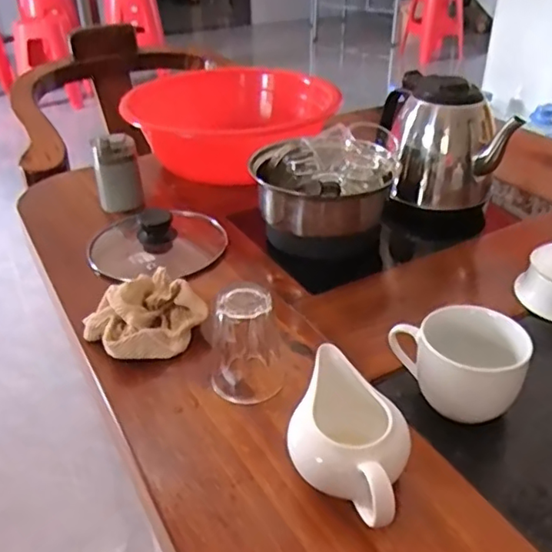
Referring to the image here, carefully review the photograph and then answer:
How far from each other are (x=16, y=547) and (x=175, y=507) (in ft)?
3.067

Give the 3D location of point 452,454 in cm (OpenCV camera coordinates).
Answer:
(12.7, 12.8, 42.1)

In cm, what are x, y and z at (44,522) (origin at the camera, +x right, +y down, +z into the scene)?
(-46.0, 48.9, 116.4)

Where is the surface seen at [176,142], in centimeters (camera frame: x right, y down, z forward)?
(-12.6, -16.9, 74.2)

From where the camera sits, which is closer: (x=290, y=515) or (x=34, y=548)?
(x=290, y=515)

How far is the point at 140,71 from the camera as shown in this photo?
4.909 feet

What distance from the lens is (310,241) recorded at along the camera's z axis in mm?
649

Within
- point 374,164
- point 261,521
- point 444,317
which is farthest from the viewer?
point 374,164

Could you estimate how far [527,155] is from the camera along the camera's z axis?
35.28 inches

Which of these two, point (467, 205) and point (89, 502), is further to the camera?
point (89, 502)

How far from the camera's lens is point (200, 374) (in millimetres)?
496

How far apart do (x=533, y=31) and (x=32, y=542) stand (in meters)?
2.134

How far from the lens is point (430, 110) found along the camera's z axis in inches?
26.78

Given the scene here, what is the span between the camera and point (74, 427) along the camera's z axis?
4.398ft

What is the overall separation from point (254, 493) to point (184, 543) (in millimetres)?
55

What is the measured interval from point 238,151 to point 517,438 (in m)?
0.477

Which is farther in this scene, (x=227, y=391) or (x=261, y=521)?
(x=227, y=391)

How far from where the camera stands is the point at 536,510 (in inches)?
15.00

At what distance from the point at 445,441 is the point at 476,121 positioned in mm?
401

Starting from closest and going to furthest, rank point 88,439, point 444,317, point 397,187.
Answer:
point 444,317 → point 397,187 → point 88,439

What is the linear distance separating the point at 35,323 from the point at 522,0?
190.7cm

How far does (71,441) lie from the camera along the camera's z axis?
1.318 meters

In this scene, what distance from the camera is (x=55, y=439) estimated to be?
1.329 m
